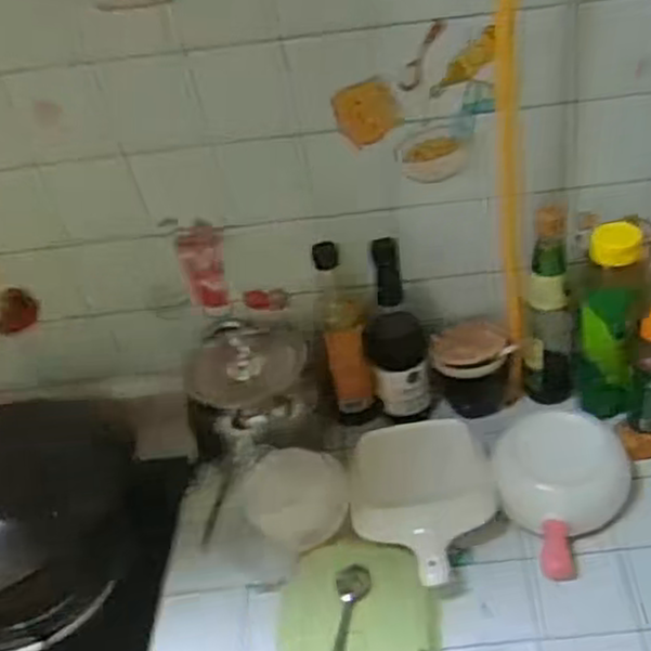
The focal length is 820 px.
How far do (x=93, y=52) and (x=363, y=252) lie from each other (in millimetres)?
335

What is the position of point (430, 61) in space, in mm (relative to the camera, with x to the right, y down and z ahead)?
(109, -267, 863)

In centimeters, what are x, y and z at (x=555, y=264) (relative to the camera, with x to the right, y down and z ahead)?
(26.0, -6.8, 92.1)

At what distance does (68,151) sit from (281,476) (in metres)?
0.42

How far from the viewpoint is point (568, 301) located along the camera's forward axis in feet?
3.07

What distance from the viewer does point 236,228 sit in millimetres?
993

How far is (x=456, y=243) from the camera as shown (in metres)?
0.95

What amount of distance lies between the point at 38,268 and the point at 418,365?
481 millimetres

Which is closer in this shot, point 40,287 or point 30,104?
point 30,104

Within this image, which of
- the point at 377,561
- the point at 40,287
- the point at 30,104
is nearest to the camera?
the point at 377,561

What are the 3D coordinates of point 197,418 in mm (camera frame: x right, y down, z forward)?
(-146, 110, 968)

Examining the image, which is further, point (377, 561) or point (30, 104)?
point (30, 104)

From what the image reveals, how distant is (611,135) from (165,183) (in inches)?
19.55

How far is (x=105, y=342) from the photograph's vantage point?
1081mm

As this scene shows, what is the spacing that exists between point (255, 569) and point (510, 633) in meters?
0.27

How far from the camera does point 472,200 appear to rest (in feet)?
3.03

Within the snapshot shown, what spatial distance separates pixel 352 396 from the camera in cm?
100.7

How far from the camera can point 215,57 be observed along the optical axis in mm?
878

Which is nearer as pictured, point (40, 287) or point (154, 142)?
point (154, 142)

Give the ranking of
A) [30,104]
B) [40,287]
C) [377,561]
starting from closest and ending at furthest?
1. [377,561]
2. [30,104]
3. [40,287]

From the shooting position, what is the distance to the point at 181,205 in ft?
3.24

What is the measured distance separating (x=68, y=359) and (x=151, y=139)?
0.33m

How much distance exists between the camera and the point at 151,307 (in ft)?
3.44
